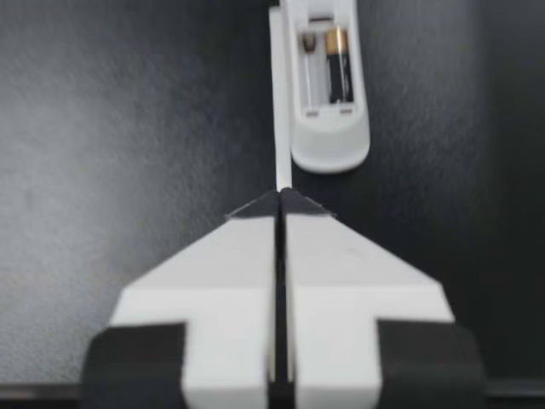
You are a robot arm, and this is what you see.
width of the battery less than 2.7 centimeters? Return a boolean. true
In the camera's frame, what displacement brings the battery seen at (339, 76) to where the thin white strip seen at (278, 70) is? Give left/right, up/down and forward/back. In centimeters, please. 3.5 centimeters to the left / 1.0 centimeters up / 2.7 centimeters forward
